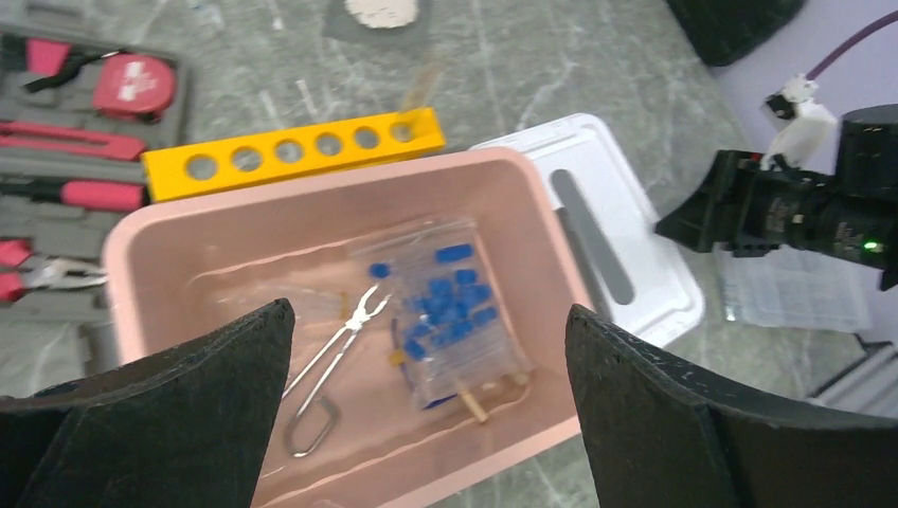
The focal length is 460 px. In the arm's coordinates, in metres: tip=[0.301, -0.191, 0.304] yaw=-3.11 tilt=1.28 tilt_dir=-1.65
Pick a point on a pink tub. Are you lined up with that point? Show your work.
Pink tub: pixel (169, 238)
Where the gripper would land if lowered straight down: (334, 389)
Error right in the picture: about -0.121 m
Error up in the picture: about 0.074 m
Picture right, in the arm's axes = (cos(yaw), sin(yaw)) = (cos(-3.11), sin(-3.11)) = (-1.000, -0.032)
Picture up, in the arm's axes = (-sin(yaw), cos(yaw)) = (0.032, -1.000)
Move = error right * picture right + error up * picture up = -0.121 * (-1.000, -0.032) + 0.074 * (0.032, -1.000) = (0.123, -0.070) m
Target = tip + move = (0.301, -0.191) + (0.123, -0.070) = (0.424, -0.261) m
Distance to move = sqrt(0.123^2 + (-0.070)^2) = 0.142 m
Lined up (within 0.02 m)? 0.142 >= 0.02, so no
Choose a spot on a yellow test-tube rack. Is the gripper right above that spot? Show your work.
Yellow test-tube rack: pixel (297, 153)
Where the gripper would land if lowered straight down: (334, 389)
Error right in the picture: about -0.056 m
Error up in the picture: about 0.171 m
Picture right, in the arm's axes = (cos(yaw), sin(yaw)) = (cos(-3.11), sin(-3.11)) = (-1.000, -0.032)
Picture up, in the arm's axes = (-sin(yaw), cos(yaw)) = (0.032, -1.000)
Move = error right * picture right + error up * picture up = -0.056 * (-1.000, -0.032) + 0.171 * (0.032, -1.000) = (0.061, -0.169) m
Target = tip + move = (0.301, -0.191) + (0.061, -0.169) = (0.362, -0.360) m
Distance to move = sqrt(0.061^2 + (-0.169)^2) = 0.180 m
Lined up (within 0.02 m)? 0.180 >= 0.02, so no
